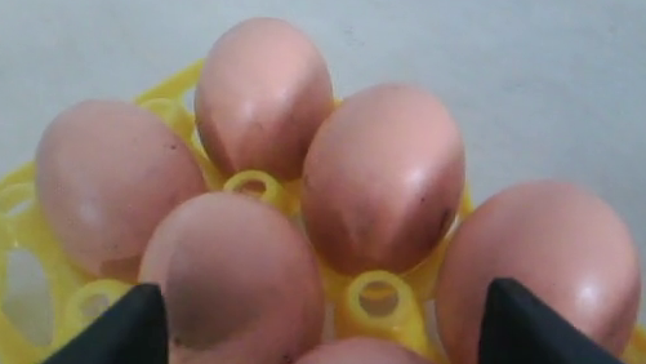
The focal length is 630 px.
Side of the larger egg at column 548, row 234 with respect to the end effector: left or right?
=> Looks like right.
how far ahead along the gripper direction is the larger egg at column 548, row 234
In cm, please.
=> 1.4cm from the fingertips.
